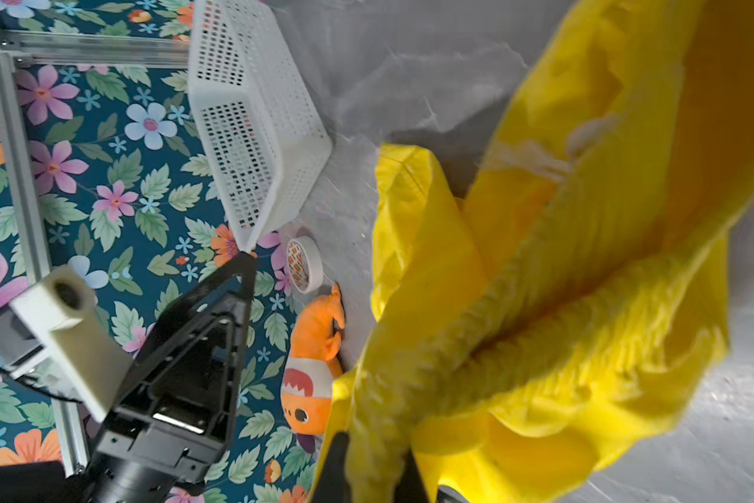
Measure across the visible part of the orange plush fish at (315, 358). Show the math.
Actual span ≈ 22.6 cm
Edge pixels: (299, 443), (328, 295)
Span in the image = √((328 - 299)² + (443 - 295)²) = 151 px
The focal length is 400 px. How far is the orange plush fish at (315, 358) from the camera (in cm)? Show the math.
Distance from the camera = focal length · actual span / span in the image = 400 · 22.6 / 151 = 59.9 cm
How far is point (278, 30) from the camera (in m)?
0.622
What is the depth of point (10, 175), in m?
0.623
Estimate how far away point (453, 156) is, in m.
0.392
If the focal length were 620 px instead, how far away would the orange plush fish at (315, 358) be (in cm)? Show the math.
Distance from the camera = focal length · actual span / span in the image = 620 · 22.6 / 151 = 92.8 cm
